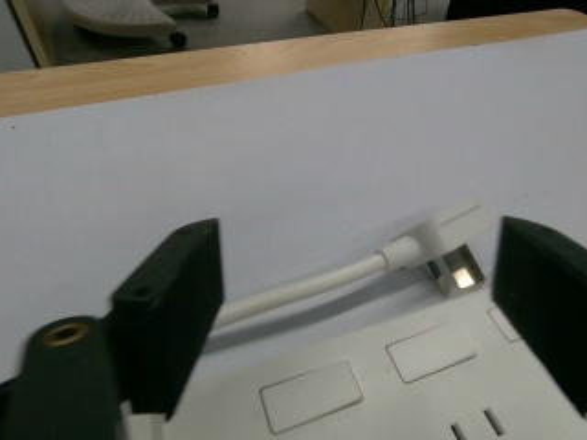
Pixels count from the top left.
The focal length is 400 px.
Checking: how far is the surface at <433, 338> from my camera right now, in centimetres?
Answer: The surface at <433, 338> sits about 14cm away.
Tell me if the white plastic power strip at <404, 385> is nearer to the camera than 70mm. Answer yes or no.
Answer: No.
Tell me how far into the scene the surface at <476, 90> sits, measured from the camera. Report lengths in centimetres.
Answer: Its depth is about 31cm.
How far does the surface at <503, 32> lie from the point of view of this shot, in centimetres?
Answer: The depth is 45cm.
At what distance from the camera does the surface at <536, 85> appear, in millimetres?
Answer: Approximately 328mm.
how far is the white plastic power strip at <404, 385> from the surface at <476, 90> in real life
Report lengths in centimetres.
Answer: The distance is about 27cm.
